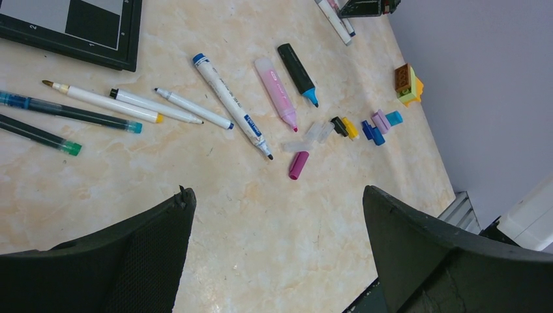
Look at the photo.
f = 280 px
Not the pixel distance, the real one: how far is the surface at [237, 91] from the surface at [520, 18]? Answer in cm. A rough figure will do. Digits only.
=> 63
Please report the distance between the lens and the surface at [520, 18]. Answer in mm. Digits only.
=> 576
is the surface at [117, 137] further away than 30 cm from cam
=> no
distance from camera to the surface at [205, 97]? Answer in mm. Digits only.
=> 303
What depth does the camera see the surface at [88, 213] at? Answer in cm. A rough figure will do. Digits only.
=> 21
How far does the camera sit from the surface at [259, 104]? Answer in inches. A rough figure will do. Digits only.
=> 14
